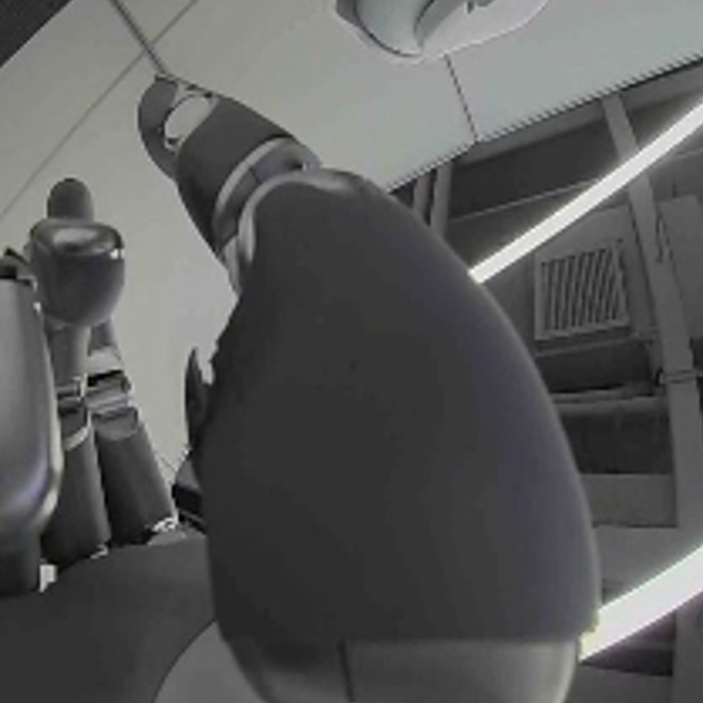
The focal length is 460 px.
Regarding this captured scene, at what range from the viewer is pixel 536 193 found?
10.563 feet

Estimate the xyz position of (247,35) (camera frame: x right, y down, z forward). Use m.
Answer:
(-0.351, -0.973, 1.555)

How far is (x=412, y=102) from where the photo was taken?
5.473 ft

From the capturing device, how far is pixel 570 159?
123.97 inches

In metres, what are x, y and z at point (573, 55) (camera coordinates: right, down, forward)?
(0.884, -0.813, 1.516)

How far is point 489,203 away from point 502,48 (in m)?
2.03

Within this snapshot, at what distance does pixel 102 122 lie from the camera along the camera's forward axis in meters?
1.34

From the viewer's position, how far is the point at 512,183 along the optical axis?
3363 mm

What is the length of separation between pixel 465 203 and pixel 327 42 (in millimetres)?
2343

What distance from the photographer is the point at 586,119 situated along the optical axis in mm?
3126

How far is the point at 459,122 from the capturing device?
1.70 meters

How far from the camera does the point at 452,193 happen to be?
3.81 meters

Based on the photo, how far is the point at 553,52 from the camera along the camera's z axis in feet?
4.99

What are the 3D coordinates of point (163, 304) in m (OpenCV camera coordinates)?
(-0.666, -0.130, 1.528)
